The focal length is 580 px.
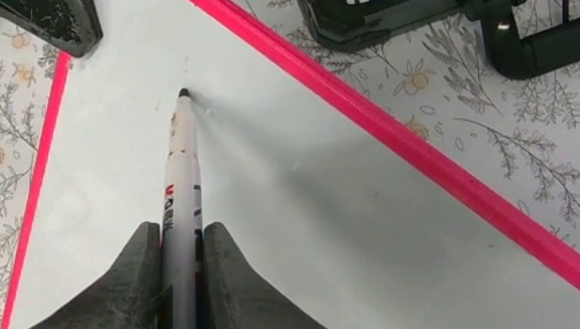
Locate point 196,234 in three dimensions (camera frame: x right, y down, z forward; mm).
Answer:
(-23, 17, 138)

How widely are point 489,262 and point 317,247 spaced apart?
0.050 metres

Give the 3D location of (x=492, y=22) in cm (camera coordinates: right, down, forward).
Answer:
(12.3, -8.9, 38.9)

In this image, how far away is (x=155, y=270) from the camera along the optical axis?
110 millimetres

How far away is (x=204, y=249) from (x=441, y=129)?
0.315m

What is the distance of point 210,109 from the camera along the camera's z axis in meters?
0.181

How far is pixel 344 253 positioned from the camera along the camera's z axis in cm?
18.1

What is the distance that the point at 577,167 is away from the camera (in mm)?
408

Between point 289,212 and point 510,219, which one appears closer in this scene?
point 510,219

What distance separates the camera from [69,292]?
0.279m

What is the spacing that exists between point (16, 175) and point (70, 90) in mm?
230

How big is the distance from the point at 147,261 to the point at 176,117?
7.1cm

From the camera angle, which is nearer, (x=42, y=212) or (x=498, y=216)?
(x=498, y=216)

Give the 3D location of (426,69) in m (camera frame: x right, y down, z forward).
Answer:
(0.091, -0.065, 0.421)

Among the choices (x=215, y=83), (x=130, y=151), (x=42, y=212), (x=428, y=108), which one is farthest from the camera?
(x=428, y=108)

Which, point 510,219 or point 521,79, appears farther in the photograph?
point 521,79

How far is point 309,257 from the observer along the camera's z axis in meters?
0.189

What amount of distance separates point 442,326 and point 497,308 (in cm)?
1.8

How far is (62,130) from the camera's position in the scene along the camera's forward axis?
224 millimetres

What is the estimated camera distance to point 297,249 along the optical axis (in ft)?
0.625

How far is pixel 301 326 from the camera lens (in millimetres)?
84

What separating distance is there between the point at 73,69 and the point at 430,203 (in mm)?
132

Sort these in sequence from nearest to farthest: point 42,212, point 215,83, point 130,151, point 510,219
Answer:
point 510,219, point 215,83, point 130,151, point 42,212
